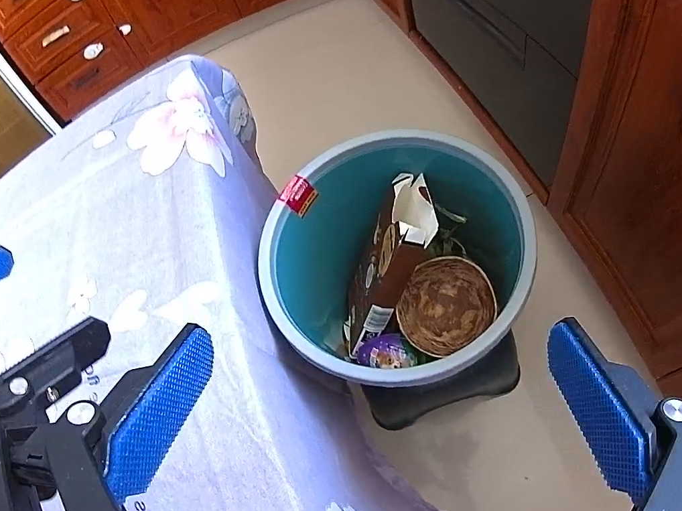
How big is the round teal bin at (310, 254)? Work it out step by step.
Physical span ~ 23.1 cm
Edge pixels: (258, 258), (535, 258)
Span in pixels = 535 - 258 = 277 px
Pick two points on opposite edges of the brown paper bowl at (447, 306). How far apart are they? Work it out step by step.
Physical span ~ 10.4 cm
Edge pixels: (405, 337), (483, 272)
Span in pixels = sqrt((483 - 405)**2 + (337 - 272)**2) = 102 px
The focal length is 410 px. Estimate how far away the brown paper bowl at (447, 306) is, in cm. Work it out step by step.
Distance from the camera = focal length * physical span / span in pixels = 410 * 10.4 / 102 = 41.8 cm
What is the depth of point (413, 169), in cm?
42.6
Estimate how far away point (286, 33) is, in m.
1.316
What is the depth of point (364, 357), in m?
0.414
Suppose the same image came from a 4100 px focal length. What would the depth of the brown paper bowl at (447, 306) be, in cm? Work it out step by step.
Distance from the camera = focal length * physical span / span in pixels = 4100 * 10.4 / 102 = 418.0 cm
